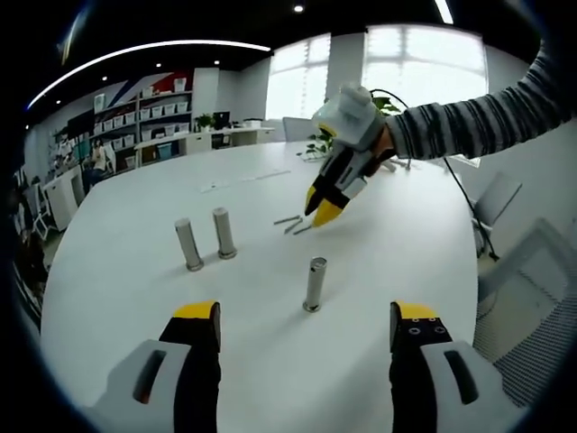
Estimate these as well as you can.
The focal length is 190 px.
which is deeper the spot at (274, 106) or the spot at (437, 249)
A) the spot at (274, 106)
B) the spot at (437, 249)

A)

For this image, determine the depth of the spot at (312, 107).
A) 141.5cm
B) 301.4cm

B)

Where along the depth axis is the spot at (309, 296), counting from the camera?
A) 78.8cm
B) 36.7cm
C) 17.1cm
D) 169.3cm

C)

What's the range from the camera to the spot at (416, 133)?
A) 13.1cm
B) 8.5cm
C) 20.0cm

C)

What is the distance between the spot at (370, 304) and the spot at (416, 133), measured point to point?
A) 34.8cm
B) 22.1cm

B)

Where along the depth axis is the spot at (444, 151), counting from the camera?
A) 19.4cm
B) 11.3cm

A)

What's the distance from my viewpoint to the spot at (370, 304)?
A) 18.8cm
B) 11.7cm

A)

